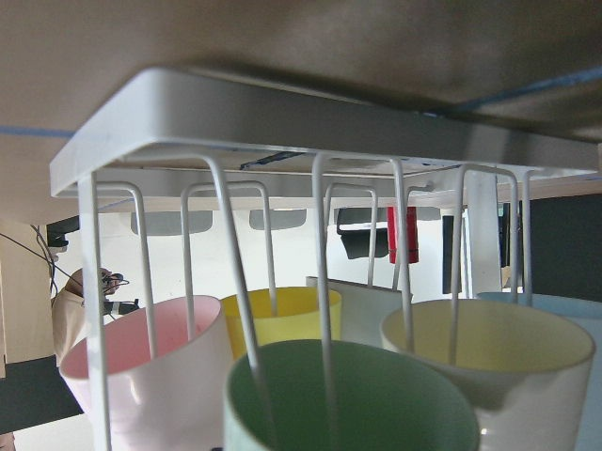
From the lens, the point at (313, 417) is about 16 cm away.
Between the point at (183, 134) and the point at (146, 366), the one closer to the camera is the point at (183, 134).
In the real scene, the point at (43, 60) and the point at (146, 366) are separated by 13 cm, point to point.
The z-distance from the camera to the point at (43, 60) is 8 cm.
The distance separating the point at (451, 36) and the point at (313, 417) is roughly 13 cm.
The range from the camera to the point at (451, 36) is 8 cm.
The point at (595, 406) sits 18 cm from the camera.
